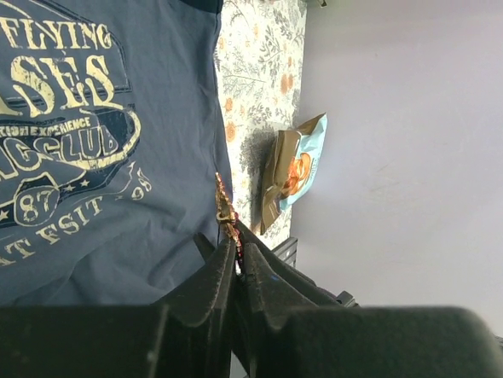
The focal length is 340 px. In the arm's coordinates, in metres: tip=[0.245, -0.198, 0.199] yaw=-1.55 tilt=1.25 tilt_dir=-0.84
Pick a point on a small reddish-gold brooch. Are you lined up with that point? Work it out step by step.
Small reddish-gold brooch: pixel (224, 206)
Going straight down, the gripper lands at: (2, 212)
Offset right in the image ≈ 0.003 m
Offset up in the image ≈ 0.018 m
Image right, in the arm's axes = (cos(yaw), sin(yaw)) = (cos(-1.55), sin(-1.55)) = (0.021, -1.000)
Image up, in the arm's axes = (-sin(yaw), cos(yaw)) = (1.000, 0.021)
Move = offset right × image right + offset up × image up = 0.003 × (0.021, -1.000) + 0.018 × (1.000, 0.021) = (0.018, -0.003) m
Goal = tip + move = (0.245, -0.198) + (0.018, -0.003) = (0.263, -0.201) m
Length of the move = √(0.018² + (-0.003)²) = 0.018 m
Lined up (within 0.02 m)? 0.018 < 0.02, so yes
